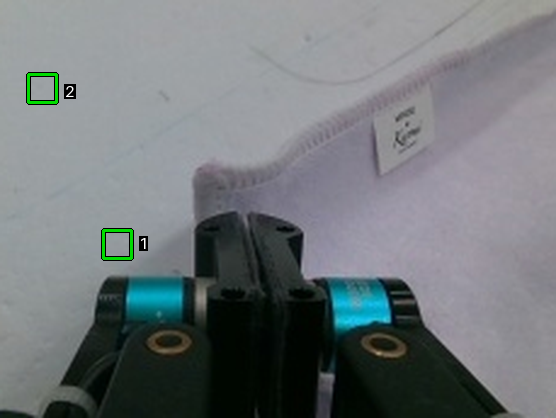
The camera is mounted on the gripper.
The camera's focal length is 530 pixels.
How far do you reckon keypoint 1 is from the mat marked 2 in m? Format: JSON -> {"result_m": 0.063}
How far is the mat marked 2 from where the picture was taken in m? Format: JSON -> {"result_m": 0.162}
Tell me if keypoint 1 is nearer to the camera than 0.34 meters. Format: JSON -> {"result": true}
